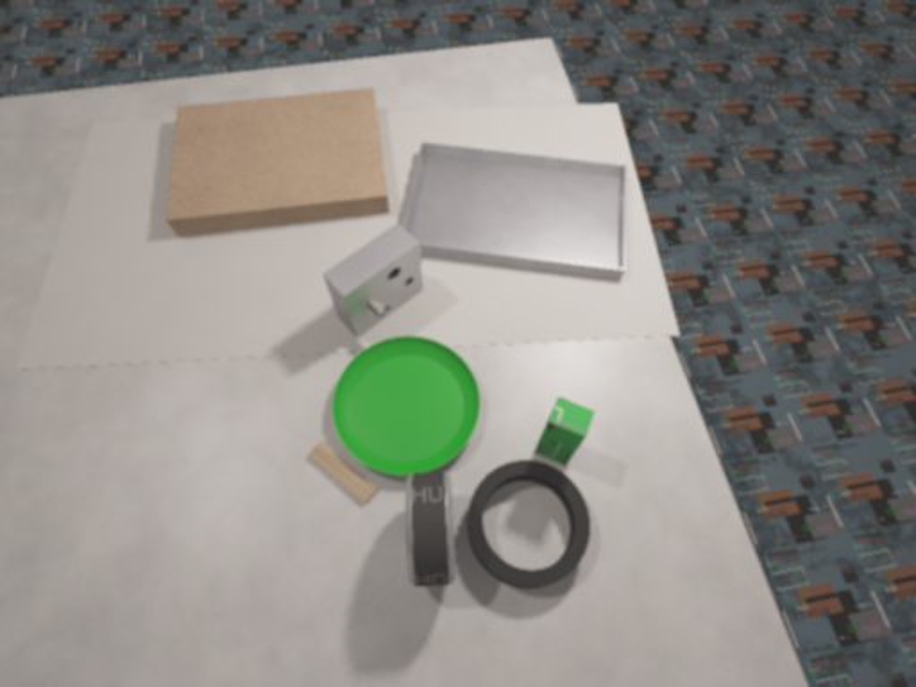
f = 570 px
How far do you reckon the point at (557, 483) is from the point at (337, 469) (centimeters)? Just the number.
19.3
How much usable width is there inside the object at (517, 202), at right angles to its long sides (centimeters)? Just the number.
14.1
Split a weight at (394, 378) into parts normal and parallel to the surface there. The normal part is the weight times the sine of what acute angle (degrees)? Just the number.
90
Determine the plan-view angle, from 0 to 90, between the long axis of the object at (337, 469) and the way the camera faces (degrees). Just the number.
53
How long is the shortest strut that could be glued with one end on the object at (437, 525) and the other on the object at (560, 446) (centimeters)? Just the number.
8.3
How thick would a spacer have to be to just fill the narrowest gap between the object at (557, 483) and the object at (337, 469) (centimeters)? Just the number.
8.1
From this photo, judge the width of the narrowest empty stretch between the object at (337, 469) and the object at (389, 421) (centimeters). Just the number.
1.1
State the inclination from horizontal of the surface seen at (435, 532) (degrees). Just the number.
14
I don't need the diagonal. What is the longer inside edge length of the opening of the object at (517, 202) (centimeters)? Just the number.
23.4
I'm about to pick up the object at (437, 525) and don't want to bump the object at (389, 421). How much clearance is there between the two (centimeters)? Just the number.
1.4
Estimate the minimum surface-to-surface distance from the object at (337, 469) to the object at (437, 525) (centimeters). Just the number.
3.3
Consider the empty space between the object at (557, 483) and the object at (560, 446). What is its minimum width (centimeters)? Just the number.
1.2
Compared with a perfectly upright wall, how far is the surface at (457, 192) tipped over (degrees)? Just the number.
90
